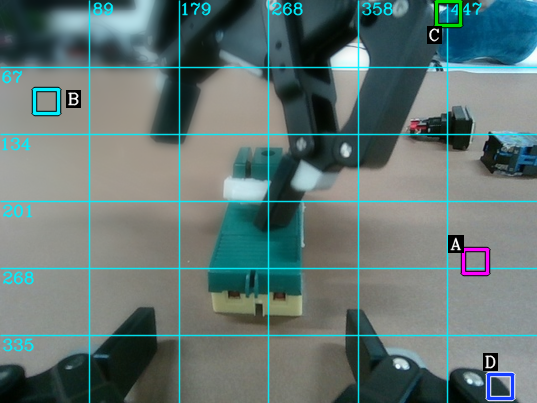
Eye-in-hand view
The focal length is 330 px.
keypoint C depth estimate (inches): 30
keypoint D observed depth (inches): 4
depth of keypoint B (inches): 19
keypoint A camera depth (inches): 8
